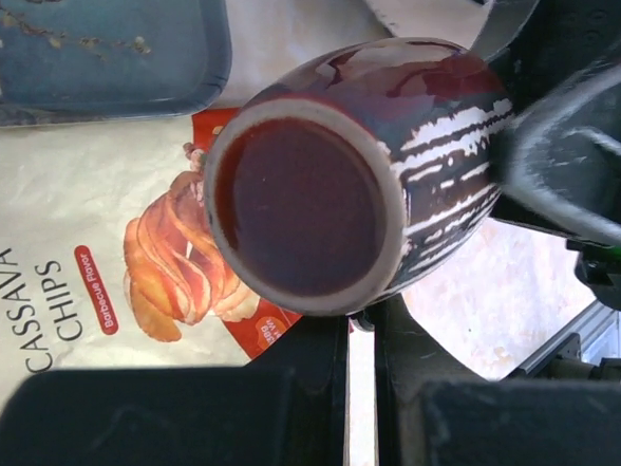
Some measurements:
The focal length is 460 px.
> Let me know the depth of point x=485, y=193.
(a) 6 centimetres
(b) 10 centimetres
(b)
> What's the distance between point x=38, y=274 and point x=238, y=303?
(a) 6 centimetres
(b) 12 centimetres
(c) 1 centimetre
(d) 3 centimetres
(b)
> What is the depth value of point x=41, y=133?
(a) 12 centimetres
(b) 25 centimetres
(b)
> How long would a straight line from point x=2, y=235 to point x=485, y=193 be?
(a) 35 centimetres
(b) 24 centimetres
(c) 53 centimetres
(b)
